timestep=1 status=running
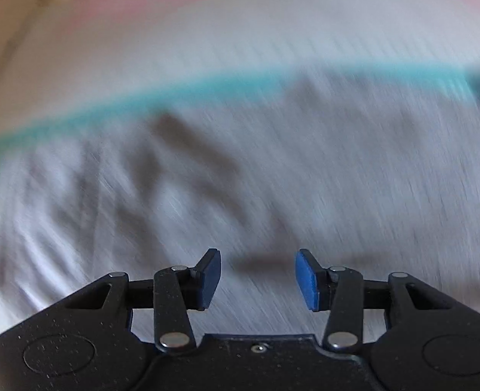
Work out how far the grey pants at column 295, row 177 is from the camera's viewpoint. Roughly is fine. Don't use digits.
two hundred thirty-one millimetres
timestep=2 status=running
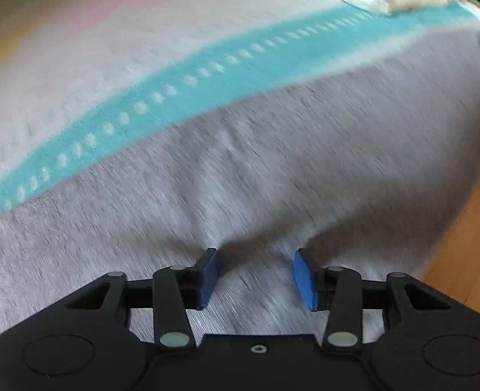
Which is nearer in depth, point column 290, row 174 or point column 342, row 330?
point column 342, row 330
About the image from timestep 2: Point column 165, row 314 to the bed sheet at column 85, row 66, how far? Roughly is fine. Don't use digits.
three hundred twenty-nine millimetres
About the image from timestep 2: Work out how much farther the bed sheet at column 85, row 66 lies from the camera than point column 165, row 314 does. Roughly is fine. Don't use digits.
two hundred eleven millimetres
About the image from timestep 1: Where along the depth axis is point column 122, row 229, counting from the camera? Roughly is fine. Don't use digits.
two hundred twenty millimetres
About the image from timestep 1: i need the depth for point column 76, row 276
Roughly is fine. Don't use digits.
two hundred seven millimetres
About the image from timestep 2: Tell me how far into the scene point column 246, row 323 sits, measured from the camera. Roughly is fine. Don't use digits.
one hundred thirty-seven millimetres
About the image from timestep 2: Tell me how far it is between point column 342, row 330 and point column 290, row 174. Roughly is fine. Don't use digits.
one hundred twenty-eight millimetres
